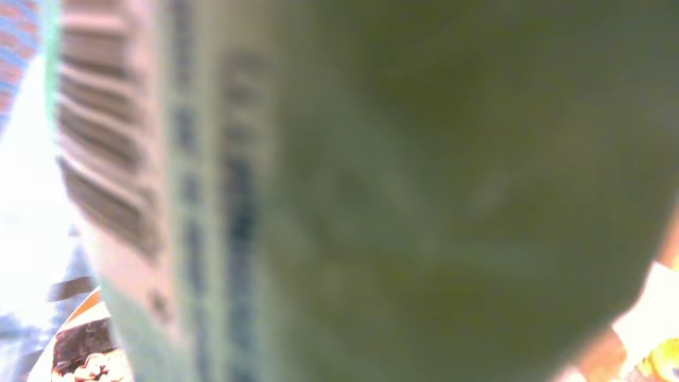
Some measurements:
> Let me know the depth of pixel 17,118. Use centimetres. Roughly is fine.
It's 37 centimetres away.
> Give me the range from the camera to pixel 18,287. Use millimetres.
Looks like 345 millimetres.
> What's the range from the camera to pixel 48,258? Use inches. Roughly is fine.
I'd say 14 inches.
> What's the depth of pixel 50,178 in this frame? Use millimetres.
Maybe 351 millimetres.
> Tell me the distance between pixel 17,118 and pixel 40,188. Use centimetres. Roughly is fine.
The distance is about 9 centimetres.
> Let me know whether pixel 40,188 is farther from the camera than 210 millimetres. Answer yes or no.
Yes.
